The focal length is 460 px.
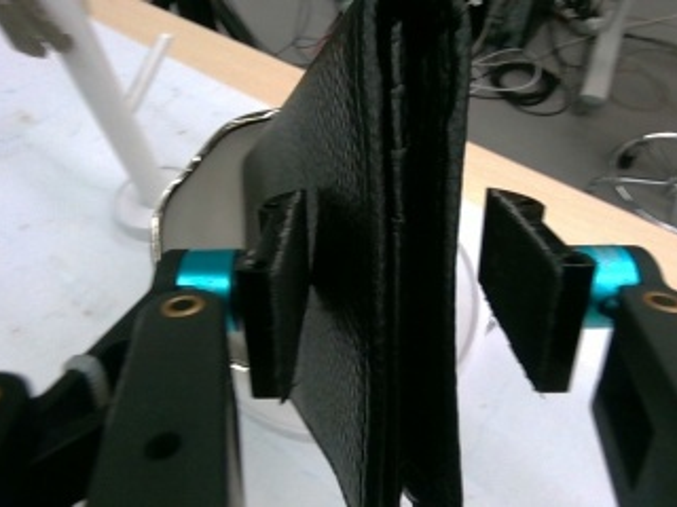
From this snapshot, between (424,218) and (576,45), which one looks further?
(576,45)

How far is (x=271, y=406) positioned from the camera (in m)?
0.23

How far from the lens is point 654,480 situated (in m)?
0.06

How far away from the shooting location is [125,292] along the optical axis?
288mm

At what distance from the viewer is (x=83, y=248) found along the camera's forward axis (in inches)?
12.21

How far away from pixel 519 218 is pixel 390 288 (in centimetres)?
3.3

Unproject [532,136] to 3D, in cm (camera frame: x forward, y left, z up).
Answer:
(131.1, -56.5, 34.2)

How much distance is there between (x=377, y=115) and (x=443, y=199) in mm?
19

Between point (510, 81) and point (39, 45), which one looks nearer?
point (39, 45)

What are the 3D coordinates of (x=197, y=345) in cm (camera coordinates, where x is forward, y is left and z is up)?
(6.7, 2.0, -1.3)

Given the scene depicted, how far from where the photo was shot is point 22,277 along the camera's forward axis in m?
0.30

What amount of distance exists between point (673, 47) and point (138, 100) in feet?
6.26

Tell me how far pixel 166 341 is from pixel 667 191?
1.36m

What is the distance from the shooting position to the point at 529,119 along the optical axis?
1351 mm

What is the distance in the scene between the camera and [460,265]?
0.28m

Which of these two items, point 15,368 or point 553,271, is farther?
point 15,368

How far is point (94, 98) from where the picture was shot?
0.24m
